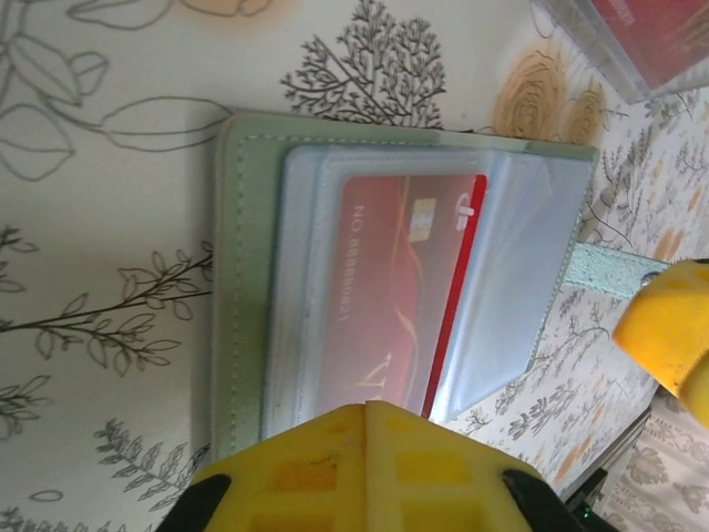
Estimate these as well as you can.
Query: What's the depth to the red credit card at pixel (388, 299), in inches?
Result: about 4.3 in
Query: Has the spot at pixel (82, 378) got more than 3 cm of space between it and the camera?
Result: yes
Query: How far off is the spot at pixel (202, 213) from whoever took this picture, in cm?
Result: about 7.8 cm
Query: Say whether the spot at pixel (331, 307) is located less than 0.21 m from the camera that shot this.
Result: yes
